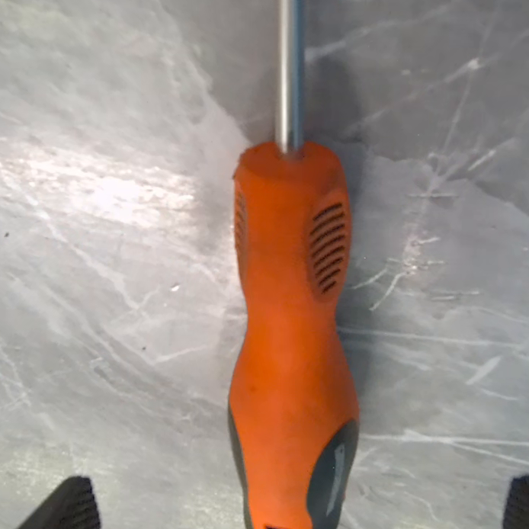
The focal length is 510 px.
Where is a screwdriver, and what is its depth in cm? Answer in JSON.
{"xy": [293, 398], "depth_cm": 10.4}
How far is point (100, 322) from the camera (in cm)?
13.2
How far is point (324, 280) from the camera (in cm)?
9.5
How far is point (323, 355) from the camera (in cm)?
10.4
